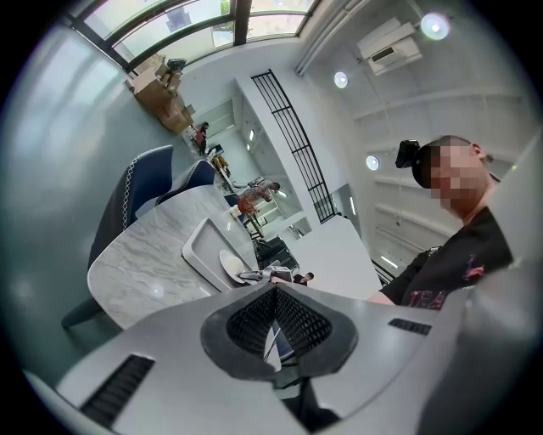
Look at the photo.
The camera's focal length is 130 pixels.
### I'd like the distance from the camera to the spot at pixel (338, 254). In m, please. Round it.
3.31m

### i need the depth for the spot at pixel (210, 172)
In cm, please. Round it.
88cm

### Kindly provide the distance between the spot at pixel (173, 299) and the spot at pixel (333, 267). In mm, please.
3546mm

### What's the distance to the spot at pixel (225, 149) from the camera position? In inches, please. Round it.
224in

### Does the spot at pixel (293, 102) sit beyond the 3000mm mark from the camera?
yes

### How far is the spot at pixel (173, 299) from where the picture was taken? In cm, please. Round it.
19cm

